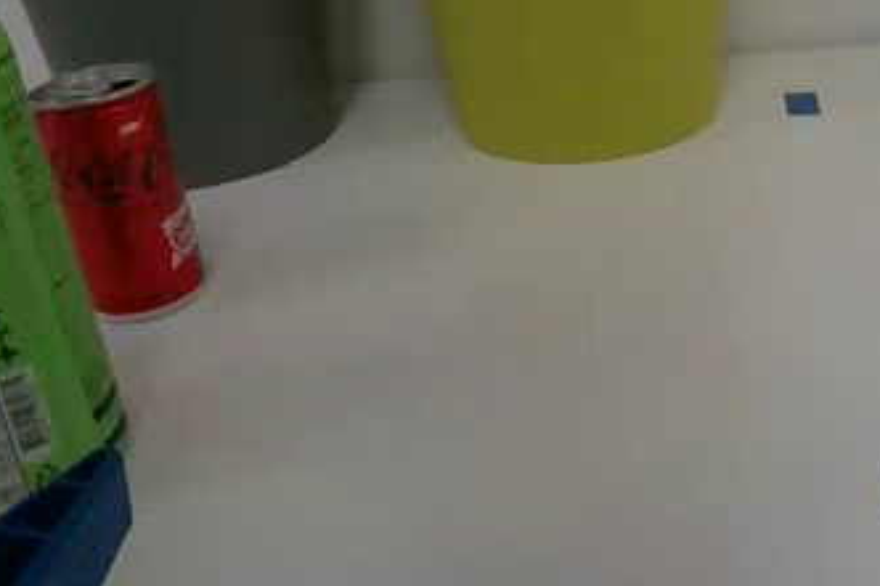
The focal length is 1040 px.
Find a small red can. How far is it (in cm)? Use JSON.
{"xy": [112, 160], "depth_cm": 43.1}
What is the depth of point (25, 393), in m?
0.328
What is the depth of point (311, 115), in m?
0.636
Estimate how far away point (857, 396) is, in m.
0.359
